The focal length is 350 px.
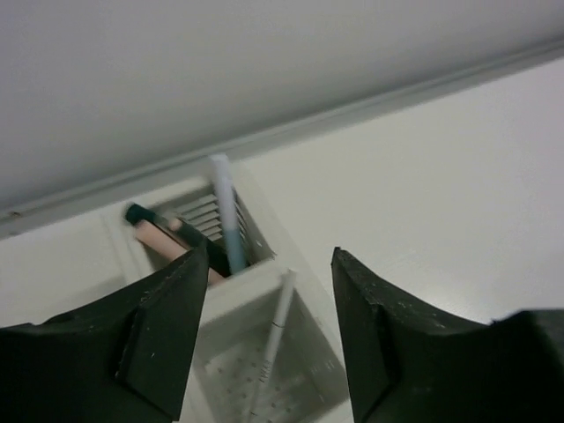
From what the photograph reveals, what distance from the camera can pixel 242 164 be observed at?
43.1 centimetres

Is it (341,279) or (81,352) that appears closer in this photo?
(81,352)

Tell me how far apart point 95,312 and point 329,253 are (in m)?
0.308

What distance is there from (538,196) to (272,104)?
0.361 meters

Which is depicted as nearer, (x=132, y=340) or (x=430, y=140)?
(x=132, y=340)

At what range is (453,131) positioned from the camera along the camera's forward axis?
48.2 centimetres

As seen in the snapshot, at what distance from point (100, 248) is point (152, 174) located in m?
0.110

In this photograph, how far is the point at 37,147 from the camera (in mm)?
365

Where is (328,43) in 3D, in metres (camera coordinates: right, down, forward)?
(0.054, -0.213, 0.436)

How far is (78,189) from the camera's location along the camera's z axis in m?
0.410

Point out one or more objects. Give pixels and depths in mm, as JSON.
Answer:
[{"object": "white slatted holder", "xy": [310, 291], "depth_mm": 218}, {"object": "pale blue-white stick", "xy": [227, 211], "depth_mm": 252}, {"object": "slim white makeup stick", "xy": [273, 339], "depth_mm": 226}]

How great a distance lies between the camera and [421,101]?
519 millimetres

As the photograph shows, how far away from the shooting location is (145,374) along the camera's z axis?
0.086m

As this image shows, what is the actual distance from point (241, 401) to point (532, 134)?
51.6 centimetres

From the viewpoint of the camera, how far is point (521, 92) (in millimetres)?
535

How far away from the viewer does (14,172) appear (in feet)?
1.229

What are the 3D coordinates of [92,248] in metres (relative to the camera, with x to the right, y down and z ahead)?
(-0.203, 0.038, 0.360)

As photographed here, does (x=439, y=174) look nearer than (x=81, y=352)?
No
